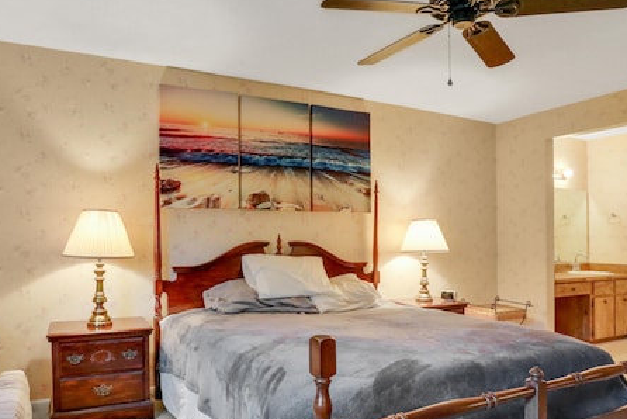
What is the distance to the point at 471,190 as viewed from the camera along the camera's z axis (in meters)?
5.24

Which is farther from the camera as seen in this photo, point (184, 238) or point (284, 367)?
point (184, 238)

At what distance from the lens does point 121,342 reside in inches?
113

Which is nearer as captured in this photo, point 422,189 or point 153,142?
point 153,142

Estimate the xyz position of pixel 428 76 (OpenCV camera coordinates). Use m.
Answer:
(0.89, -1.04, 3.89)

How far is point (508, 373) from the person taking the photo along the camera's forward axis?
6.80 ft

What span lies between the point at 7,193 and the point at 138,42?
1304mm

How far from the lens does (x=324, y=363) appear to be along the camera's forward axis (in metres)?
1.45

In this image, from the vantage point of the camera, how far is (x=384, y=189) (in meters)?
4.61

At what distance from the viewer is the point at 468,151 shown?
5.24 m

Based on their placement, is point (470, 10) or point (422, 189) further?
point (422, 189)

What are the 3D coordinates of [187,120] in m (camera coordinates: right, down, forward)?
(-0.96, -0.67, 3.61)

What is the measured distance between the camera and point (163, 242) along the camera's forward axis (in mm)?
3499

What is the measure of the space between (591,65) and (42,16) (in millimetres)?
3733

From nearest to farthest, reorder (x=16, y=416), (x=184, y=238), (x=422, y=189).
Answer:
(x=16, y=416)
(x=184, y=238)
(x=422, y=189)

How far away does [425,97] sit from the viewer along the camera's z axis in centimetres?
449

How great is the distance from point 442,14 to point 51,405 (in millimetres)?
3057

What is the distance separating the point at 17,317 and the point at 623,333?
6329 mm

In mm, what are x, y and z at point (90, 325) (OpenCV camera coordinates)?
(-1419, 738, 2923)

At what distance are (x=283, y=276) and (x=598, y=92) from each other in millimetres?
3212

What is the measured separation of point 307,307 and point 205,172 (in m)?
1.29

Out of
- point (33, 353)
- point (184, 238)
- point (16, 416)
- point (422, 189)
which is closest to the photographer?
point (16, 416)

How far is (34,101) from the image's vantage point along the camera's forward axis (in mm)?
3119
